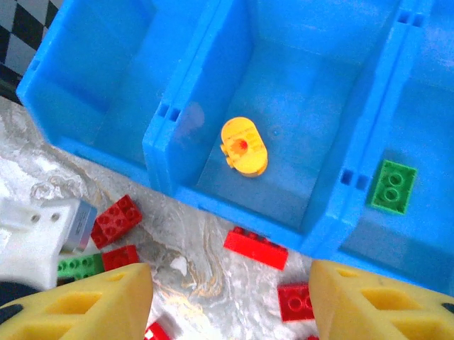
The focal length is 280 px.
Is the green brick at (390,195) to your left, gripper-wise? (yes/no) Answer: No.
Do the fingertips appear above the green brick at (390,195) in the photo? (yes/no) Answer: No.
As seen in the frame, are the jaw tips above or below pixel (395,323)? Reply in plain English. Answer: The jaw tips appear above pixel (395,323) in the frame.
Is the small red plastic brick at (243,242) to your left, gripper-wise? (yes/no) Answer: No.
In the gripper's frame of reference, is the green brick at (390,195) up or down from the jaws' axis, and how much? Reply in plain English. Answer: In the end effector's frame, the vertical correction needed to align with the green brick at (390,195) is 7.0 cm down.
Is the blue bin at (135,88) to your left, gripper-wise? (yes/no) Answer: Yes.
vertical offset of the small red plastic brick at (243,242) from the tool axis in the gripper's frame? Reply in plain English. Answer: The gripper's vertical error to the small red plastic brick at (243,242), expressed in its own frame, is 11.3 cm down.
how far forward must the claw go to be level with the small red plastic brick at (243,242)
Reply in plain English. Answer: The gripper's remaining advance to be level with the small red plastic brick at (243,242) is 15.2 cm.
